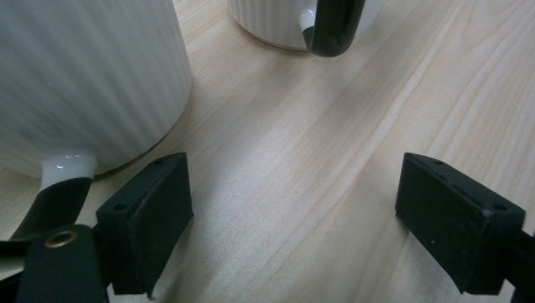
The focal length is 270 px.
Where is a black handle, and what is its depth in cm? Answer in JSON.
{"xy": [329, 35], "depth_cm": 8.7}
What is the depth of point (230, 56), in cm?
14.2
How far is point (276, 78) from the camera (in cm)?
13.5
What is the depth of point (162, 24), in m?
0.087
